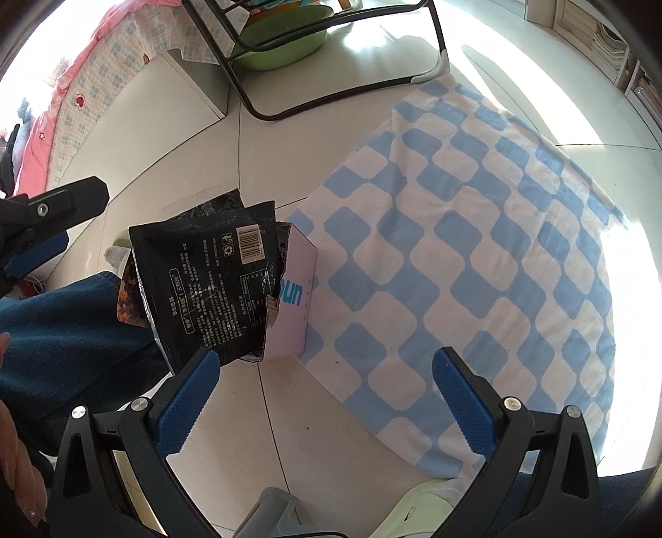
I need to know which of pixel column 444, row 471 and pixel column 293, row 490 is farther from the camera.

Pixel column 293, row 490.

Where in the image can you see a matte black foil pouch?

column 206, row 289

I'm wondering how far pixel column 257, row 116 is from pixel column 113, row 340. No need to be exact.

About 20 in.

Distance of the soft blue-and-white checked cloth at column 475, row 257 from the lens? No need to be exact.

About 12 in.

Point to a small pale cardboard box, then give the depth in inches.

column 296, row 298, 12 in

